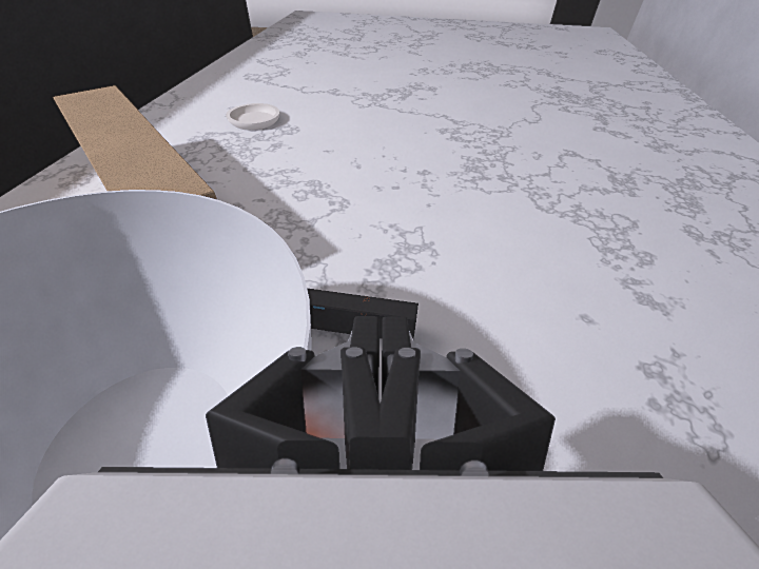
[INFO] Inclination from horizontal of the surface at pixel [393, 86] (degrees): 0
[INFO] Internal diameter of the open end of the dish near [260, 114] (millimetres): 59
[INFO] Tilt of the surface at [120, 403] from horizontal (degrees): 0
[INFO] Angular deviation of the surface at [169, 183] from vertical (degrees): 90
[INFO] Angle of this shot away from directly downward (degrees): 44
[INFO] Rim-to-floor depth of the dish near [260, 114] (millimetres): 8
